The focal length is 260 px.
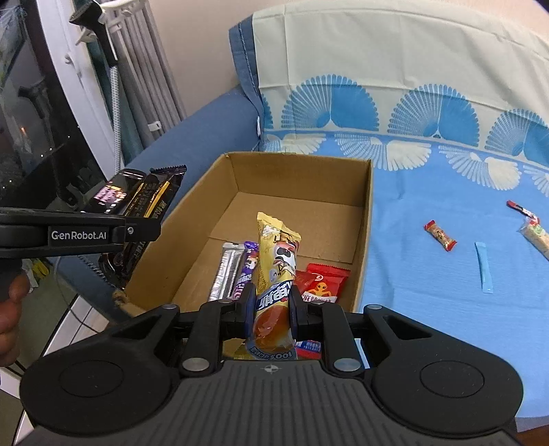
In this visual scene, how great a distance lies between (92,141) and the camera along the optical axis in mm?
883

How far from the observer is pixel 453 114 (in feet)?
1.648

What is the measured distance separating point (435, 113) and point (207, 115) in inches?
23.62

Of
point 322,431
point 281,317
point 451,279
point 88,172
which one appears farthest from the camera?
point 88,172

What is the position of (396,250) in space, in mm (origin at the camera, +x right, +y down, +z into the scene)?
(216, 37, 409)

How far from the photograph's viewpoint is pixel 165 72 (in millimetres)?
863

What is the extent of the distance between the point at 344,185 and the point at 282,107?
36.2 cm

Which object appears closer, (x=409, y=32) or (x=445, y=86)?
(x=409, y=32)

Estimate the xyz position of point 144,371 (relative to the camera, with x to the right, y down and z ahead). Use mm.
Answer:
(-31, 35, 50)

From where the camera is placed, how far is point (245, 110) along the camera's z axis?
647 millimetres

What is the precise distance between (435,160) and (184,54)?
99.0 cm

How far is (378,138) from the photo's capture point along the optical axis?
0.628 meters

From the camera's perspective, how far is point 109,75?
0.638 metres

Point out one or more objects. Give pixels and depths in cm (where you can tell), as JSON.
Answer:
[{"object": "red wrapper", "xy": [517, 207]}, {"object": "blue stick", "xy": [483, 271], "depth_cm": 33.2}, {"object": "yellow snack packet", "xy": [276, 260], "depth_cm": 14.4}, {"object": "small red candy", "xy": [440, 235], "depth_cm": 39.6}, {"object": "purple bar", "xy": [247, 271], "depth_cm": 36.5}, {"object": "red packet", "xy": [324, 281], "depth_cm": 34.9}]

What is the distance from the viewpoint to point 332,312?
0.294 feet

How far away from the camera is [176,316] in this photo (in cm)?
8.5

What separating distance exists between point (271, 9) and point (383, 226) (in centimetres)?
65.0

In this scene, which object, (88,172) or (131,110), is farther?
(88,172)
